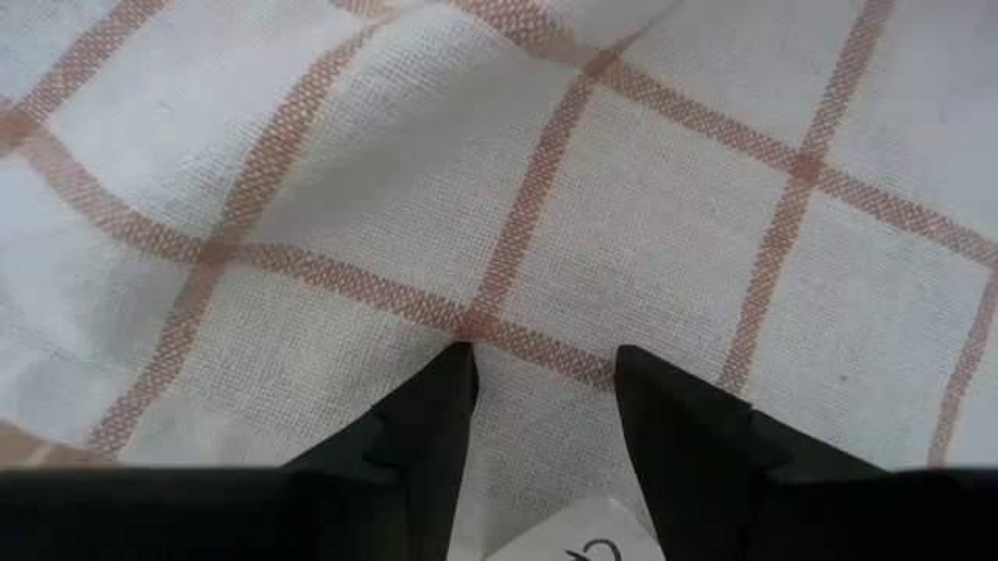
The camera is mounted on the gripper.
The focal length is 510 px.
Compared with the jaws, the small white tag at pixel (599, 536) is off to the right.
